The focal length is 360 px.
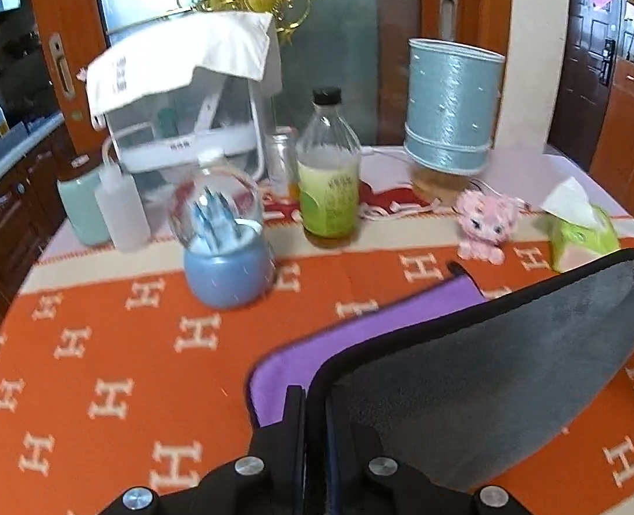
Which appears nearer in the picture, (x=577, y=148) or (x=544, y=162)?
(x=544, y=162)

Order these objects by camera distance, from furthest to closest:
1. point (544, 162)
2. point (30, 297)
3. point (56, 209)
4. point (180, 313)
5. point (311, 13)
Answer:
point (56, 209)
point (544, 162)
point (311, 13)
point (30, 297)
point (180, 313)

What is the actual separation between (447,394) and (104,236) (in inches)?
20.77

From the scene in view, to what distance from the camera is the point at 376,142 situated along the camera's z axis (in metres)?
0.77

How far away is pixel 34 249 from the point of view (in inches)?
49.21

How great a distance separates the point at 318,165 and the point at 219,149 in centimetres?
18.6

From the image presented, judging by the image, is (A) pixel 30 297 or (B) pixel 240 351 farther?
(A) pixel 30 297

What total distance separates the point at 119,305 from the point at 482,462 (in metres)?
0.43

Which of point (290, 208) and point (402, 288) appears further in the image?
point (290, 208)

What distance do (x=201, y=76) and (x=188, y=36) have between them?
69 millimetres

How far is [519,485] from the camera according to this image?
0.22 metres

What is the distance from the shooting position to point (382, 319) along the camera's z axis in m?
0.36

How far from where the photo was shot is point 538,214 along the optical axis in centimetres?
52.5

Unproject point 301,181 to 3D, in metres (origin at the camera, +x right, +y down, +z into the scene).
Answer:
(-0.018, -0.088, 0.411)

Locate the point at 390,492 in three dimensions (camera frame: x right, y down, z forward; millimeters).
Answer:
(17, 50, 64)

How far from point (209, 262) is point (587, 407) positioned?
0.42m

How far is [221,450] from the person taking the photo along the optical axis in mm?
268

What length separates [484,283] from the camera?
407mm

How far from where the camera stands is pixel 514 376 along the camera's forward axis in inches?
6.06

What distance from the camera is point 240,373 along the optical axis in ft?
1.08

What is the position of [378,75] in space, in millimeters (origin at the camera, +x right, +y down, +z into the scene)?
(128, -383, 675)

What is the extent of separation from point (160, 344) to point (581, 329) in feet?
1.25

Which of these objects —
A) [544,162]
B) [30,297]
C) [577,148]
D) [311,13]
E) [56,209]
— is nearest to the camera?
[30,297]
